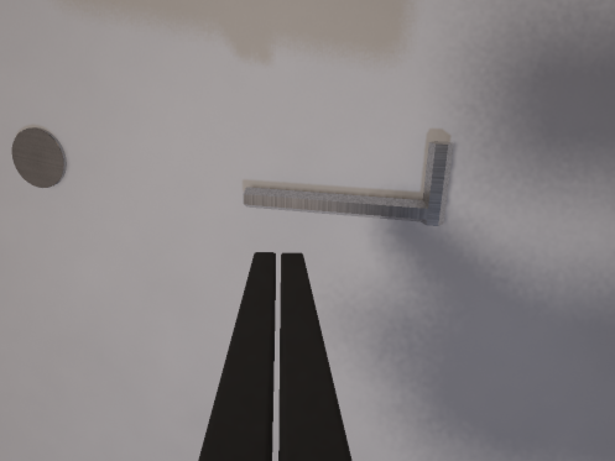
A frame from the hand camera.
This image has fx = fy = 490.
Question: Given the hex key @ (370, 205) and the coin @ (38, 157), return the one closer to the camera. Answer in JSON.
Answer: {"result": "hex key"}

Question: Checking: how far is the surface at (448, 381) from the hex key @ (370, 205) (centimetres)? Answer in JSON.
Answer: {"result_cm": 7.6}

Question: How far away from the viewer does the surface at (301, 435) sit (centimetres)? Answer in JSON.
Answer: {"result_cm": 6.2}

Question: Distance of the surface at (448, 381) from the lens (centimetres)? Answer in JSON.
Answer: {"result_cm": 19.0}

